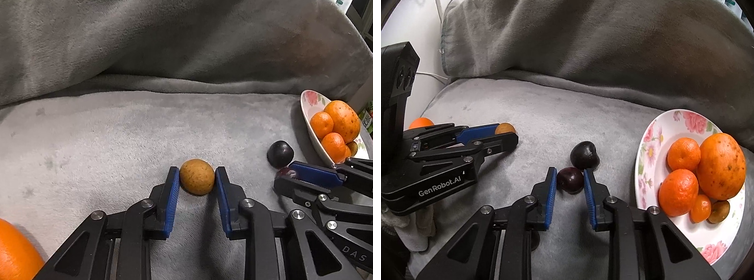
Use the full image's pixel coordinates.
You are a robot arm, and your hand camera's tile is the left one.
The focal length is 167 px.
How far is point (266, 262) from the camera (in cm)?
4.2
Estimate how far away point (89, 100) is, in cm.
14.8
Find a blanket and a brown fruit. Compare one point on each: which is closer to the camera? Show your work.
Blanket: at (119, 138), depth ≈ 13.2 cm
Brown fruit: at (197, 177), depth ≈ 11.0 cm
Compare the depths: 11.0 < 13.2
Answer: brown fruit
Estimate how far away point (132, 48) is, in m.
0.138
